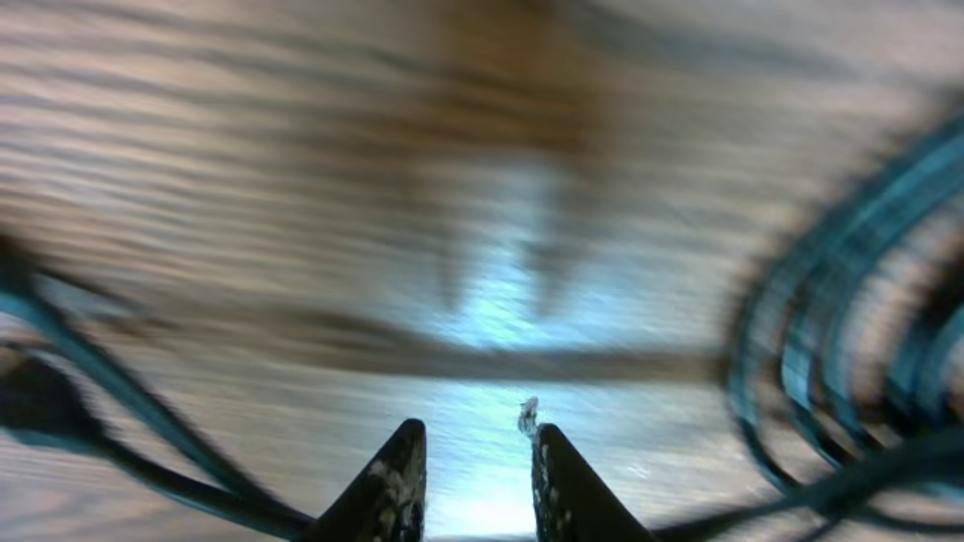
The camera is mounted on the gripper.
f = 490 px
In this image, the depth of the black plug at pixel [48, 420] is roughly 120 mm.
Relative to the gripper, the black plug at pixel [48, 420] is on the left.
